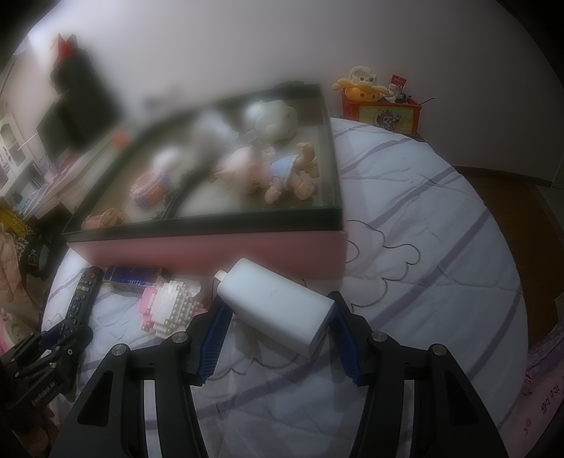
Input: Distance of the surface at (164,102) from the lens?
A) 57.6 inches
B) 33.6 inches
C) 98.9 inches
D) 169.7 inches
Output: B
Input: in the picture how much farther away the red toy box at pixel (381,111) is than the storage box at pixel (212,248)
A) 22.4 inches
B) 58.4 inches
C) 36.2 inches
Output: A
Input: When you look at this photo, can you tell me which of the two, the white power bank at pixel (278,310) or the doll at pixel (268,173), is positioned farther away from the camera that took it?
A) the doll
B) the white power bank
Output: A
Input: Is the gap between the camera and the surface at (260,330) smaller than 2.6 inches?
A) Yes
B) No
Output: B
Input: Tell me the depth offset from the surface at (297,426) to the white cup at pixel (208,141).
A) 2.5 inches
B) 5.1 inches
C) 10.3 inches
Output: B
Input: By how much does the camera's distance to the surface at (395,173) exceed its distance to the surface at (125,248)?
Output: 1.4 inches
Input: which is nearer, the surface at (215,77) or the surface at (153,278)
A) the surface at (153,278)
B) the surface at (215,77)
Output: A
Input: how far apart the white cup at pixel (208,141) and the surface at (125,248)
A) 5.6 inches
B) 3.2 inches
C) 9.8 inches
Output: A
